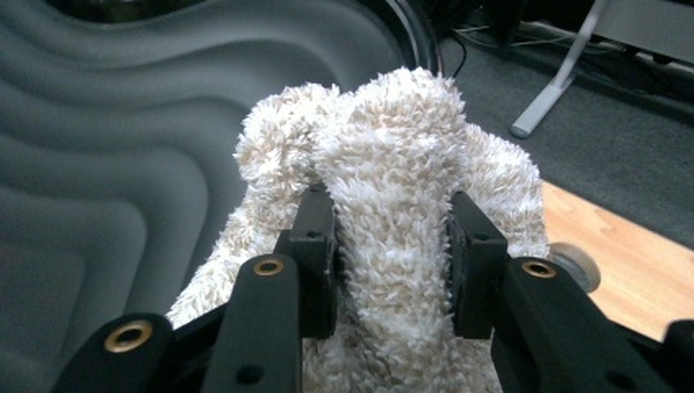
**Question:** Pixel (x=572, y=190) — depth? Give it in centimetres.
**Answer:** ~114.1cm.

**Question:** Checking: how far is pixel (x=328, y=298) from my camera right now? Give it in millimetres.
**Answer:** ~78mm.

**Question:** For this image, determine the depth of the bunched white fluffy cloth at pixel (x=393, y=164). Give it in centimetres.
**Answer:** ~9.2cm.

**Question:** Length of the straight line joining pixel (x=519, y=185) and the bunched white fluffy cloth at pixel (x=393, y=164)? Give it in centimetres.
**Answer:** ~4.5cm.

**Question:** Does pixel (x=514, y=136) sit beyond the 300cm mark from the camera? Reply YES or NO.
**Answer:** NO.

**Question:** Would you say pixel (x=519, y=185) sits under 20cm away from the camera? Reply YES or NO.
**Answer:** YES.

